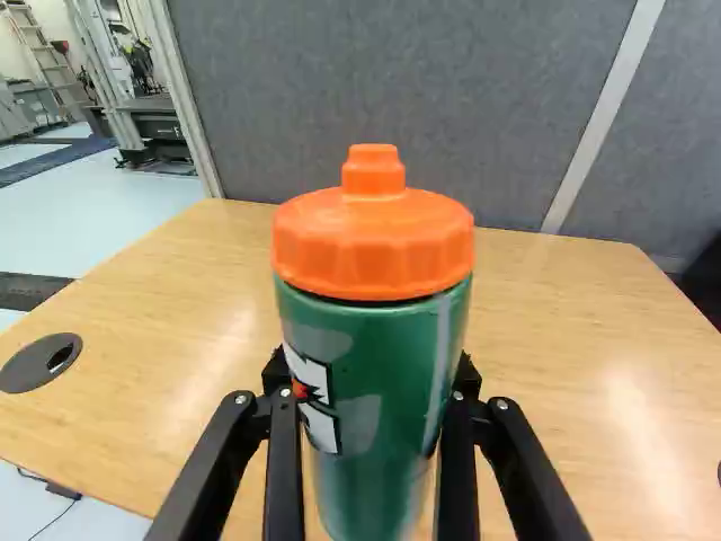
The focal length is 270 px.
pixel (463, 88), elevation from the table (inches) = 10.4
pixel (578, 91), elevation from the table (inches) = 10.7
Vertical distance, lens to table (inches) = 11.7
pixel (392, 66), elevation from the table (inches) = 11.5
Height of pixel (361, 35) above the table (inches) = 13.2
